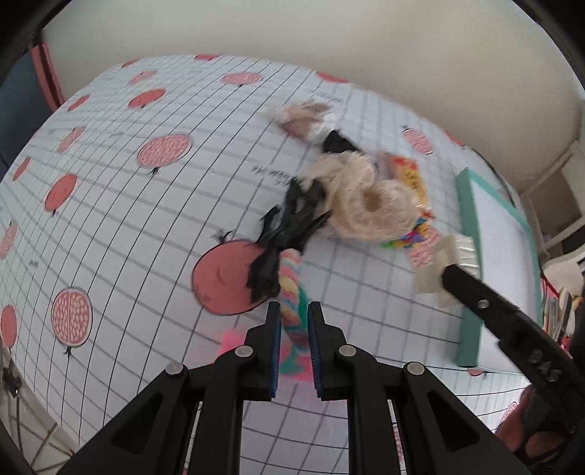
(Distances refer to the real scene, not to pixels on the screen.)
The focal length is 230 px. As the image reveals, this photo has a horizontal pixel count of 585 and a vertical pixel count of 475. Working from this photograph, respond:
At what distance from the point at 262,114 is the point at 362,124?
148mm

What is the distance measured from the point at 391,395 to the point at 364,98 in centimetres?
43.8

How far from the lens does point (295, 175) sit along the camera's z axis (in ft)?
0.735

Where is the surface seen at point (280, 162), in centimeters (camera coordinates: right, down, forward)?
(-1.2, -9.6, 22.9)

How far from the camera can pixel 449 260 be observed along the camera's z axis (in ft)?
0.415

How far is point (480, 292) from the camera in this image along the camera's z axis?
0.315 feet

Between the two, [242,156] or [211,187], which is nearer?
[211,187]

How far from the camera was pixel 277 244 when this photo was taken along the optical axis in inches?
6.33

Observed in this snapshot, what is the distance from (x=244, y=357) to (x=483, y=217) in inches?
14.99

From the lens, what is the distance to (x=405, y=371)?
0.213 feet

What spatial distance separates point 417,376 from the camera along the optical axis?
0.198 feet

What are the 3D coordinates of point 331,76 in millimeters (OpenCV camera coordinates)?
(82, -357, 349)

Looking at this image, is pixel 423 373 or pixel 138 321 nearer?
pixel 423 373

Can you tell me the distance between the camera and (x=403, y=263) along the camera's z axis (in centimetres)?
20.4

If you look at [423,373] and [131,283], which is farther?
[131,283]

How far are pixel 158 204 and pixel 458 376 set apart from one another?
0.360 metres

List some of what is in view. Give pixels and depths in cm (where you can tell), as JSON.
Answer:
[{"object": "black hair clip", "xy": [289, 226], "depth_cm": 16.9}, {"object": "pastel twisted hair tie", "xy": [291, 292]}]

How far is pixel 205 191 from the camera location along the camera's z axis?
201 mm
